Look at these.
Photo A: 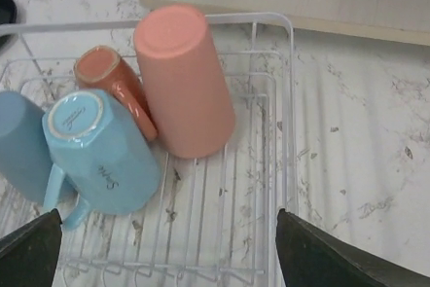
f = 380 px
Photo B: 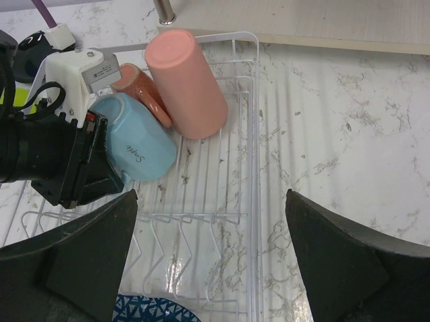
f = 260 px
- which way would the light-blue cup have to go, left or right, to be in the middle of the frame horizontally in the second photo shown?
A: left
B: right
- B
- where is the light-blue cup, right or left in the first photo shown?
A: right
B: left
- B
